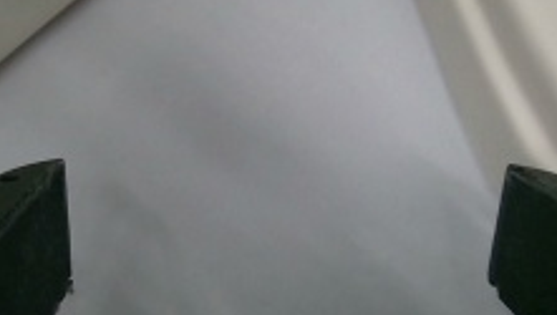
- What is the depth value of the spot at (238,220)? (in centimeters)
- 12.6 cm
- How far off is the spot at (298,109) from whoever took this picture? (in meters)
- 0.140 m
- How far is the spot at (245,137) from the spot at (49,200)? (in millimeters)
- 60 mm
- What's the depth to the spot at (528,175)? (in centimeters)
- 9.5 cm
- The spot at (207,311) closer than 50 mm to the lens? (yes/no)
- No
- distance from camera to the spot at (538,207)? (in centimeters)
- 8.8 cm
